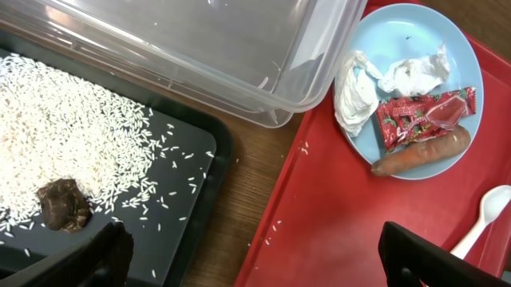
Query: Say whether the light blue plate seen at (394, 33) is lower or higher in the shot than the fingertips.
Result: higher
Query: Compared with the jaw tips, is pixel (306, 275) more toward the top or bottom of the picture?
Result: bottom
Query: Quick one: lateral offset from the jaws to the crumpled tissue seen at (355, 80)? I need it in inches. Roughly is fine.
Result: right: 4 in
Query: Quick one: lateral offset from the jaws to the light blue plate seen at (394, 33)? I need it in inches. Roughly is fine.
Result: right: 6 in
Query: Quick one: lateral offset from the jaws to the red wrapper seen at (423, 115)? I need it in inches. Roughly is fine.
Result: right: 7 in
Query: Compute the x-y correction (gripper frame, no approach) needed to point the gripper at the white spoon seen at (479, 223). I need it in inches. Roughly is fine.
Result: right: 10 in, down: 6 in
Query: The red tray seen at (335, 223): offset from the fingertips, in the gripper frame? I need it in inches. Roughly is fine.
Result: right: 3 in, down: 5 in, forward: 5 in
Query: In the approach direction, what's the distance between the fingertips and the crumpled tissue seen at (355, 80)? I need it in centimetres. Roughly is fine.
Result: approximately 17 cm
